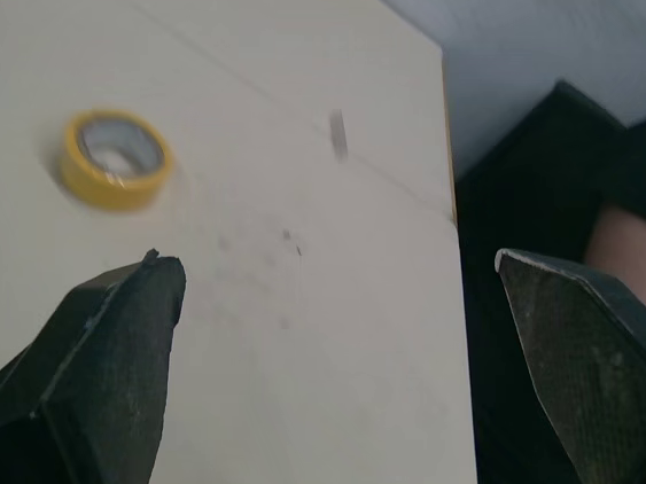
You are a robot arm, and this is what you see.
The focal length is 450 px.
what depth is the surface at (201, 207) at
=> Approximately 24.0 centimeters.
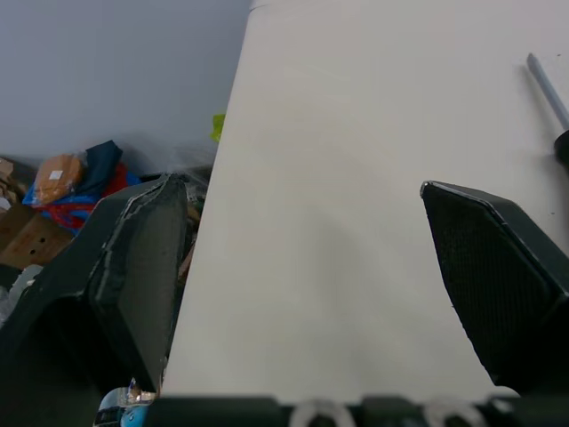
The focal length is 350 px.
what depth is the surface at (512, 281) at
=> Approximately 6.3 centimeters.
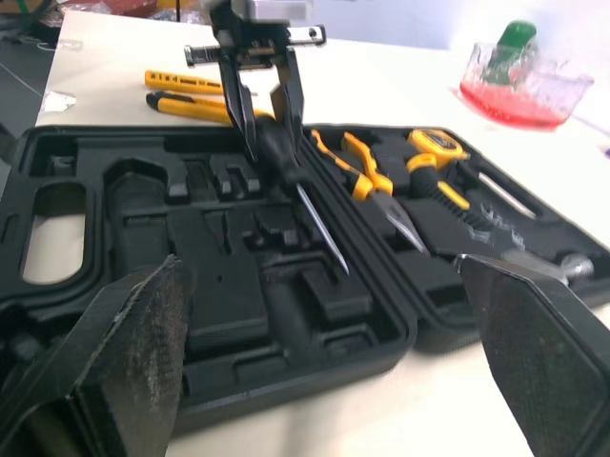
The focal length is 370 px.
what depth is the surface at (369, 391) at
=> Approximately 17.9 centimeters.
